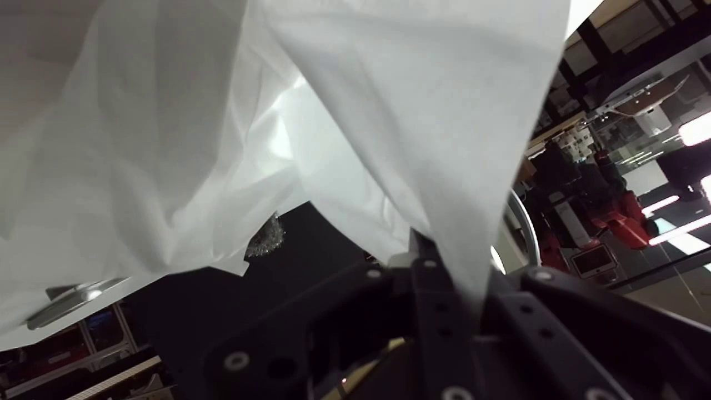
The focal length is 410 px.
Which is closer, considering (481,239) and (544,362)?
(544,362)

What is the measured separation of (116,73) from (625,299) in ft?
0.57

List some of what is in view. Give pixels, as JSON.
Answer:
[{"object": "tissue", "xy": [434, 111]}]

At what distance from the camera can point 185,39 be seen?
5.72 inches

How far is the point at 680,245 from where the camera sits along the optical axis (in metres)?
3.51

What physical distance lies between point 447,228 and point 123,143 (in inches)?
4.94

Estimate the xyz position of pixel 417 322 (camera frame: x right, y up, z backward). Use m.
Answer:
(0.014, -0.027, -0.093)

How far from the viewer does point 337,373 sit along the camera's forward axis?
0.11 m

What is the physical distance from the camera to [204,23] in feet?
0.47

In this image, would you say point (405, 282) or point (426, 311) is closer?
point (426, 311)

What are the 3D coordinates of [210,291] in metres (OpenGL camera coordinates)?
(-0.241, -0.147, -0.666)

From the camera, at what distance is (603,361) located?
0.10 metres

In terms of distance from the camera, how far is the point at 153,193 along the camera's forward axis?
17.3cm

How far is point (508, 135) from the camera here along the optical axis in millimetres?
117

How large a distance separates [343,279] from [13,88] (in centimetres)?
12.1

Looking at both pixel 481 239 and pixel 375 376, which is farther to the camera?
pixel 481 239

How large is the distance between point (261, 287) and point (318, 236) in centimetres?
12.4

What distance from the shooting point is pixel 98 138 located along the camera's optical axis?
15.1cm
